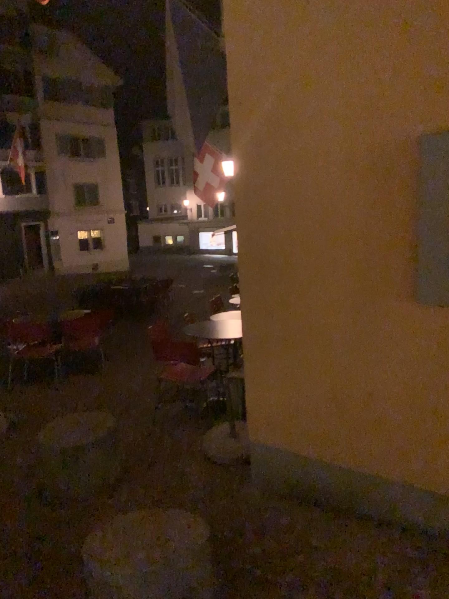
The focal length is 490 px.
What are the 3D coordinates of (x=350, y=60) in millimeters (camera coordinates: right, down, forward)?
(556, -1012, 2160)

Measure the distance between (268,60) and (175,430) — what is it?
298cm

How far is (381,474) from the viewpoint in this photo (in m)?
2.42

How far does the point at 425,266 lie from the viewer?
6.94 feet

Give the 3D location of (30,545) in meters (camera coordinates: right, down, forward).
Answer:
(-1.03, 1.34, 2.63)

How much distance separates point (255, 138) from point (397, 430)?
5.21 feet

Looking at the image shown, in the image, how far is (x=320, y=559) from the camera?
228 centimetres

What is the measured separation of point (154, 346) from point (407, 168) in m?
2.50

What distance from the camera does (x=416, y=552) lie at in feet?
7.31

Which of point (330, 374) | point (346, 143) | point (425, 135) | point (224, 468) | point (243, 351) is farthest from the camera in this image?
point (224, 468)

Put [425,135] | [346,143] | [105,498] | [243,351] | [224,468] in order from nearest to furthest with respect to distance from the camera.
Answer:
[425,135]
[346,143]
[243,351]
[105,498]
[224,468]

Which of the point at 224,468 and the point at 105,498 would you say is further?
the point at 224,468

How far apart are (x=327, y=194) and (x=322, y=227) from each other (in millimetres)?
155

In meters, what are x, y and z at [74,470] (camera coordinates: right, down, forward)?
(-0.91, 1.08, 3.03)

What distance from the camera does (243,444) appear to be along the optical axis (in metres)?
3.38

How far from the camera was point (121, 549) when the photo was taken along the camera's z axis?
6.11 ft

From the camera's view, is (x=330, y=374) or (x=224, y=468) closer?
(x=330, y=374)

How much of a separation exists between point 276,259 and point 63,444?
1708mm

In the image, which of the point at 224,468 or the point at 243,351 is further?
the point at 224,468

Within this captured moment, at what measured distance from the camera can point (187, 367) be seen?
3984mm

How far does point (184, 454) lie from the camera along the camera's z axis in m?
3.67

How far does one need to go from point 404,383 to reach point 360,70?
1.41 metres

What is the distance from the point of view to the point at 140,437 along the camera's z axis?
405cm
